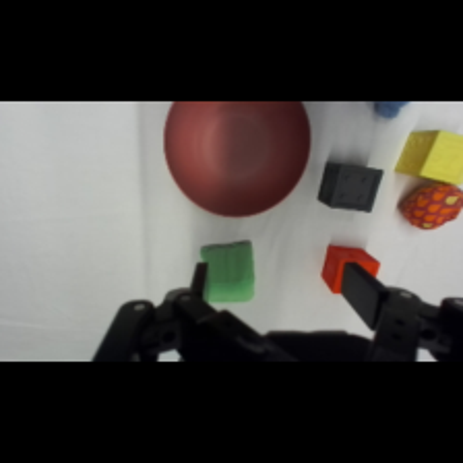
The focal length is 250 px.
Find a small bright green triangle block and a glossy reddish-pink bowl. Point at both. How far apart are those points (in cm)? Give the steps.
Small bright green triangle block: pixel (228, 271), depth ≈ 37.6 cm
Glossy reddish-pink bowl: pixel (238, 156), depth ≈ 35.6 cm
Difference in the image plane ≈ 16.9 cm
Depth difference = 37.6 - 35.6 = 2.0 cm
Straight-line distance = sqrt(difference in the image plane^2 + depth difference^2) = sqrt(16.9^2 + 2.0^2) = 17.0 cm
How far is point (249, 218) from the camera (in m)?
0.387
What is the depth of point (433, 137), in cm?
30.4
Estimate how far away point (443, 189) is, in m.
0.321
